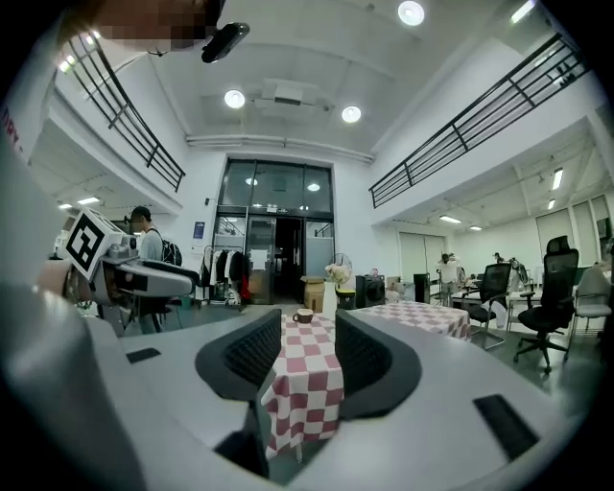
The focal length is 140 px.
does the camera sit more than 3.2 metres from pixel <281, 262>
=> Yes
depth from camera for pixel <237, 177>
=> Approximately 3.94 metres
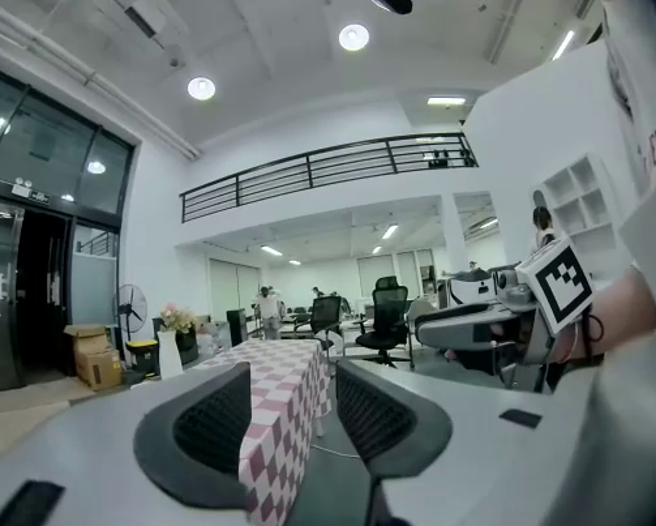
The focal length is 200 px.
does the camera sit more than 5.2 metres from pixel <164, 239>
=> No
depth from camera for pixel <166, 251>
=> Approximately 3.06 metres
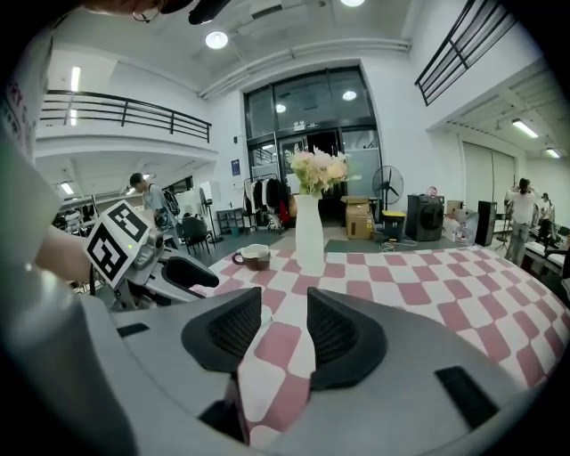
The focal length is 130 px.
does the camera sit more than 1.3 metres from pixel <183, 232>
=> Yes
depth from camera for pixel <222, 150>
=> Approximately 3.49 metres
